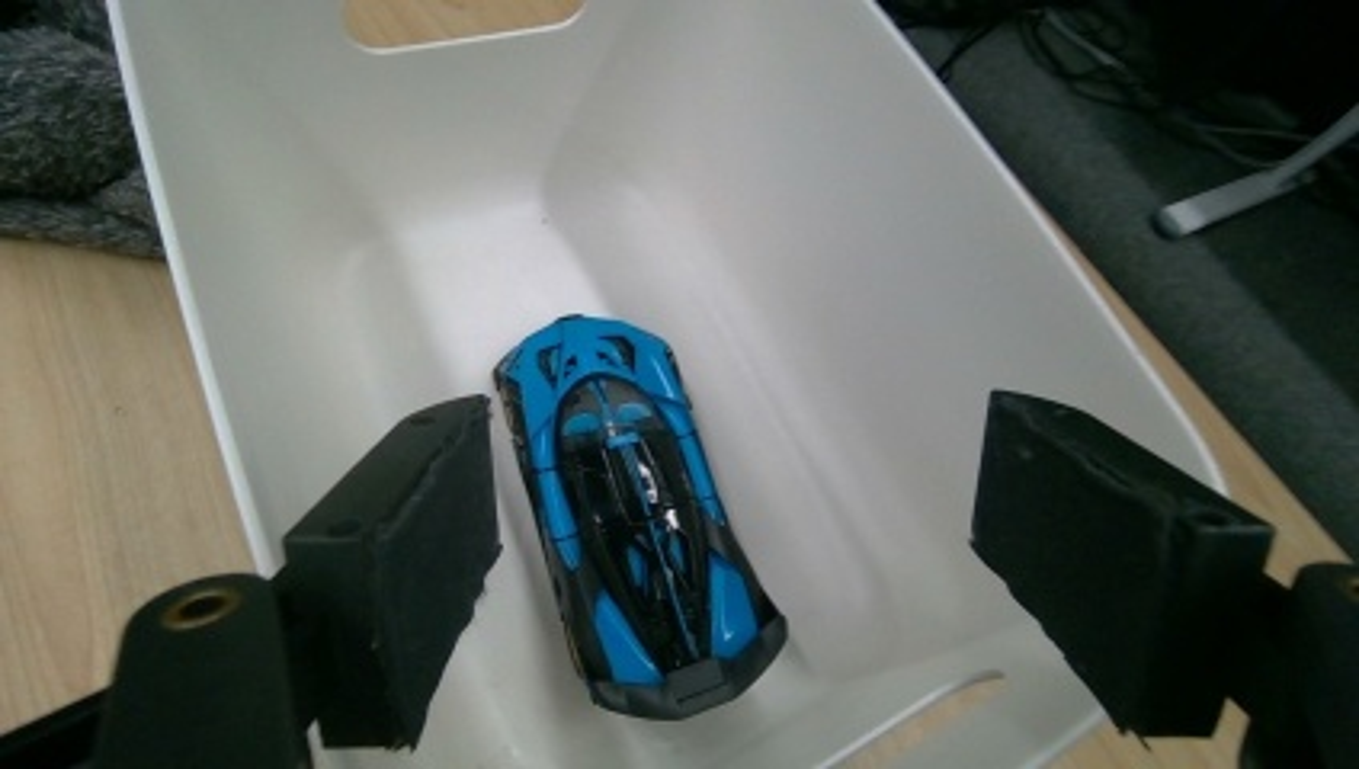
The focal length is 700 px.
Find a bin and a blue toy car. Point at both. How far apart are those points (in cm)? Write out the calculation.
Bin: at (899, 209), depth: about 22.3 cm
Blue toy car: at (633, 495), depth: about 21.8 cm
Difference in the image plane: about 12.4 cm
Depth difference = 22.3 - 21.8 = 0.5 cm
Straight-line distance = sqrt(difference in the image plane^2 + depth difference^2) = sqrt(12.4^2 + 0.5^2) = 12.4 cm
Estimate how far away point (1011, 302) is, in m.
0.197
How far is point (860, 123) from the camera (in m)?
0.224
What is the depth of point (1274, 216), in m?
1.578
